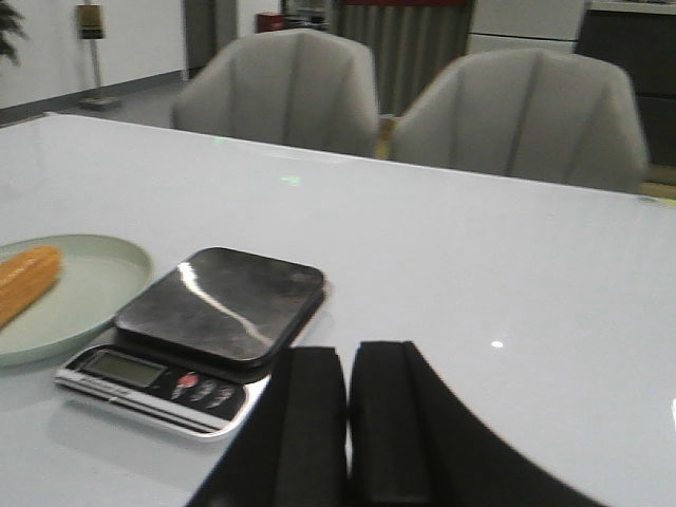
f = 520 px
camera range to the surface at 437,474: 7 centimetres
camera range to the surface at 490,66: 108 centimetres
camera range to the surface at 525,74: 107 centimetres
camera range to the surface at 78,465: 33 centimetres
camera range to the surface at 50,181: 76 centimetres
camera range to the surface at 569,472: 33 centimetres
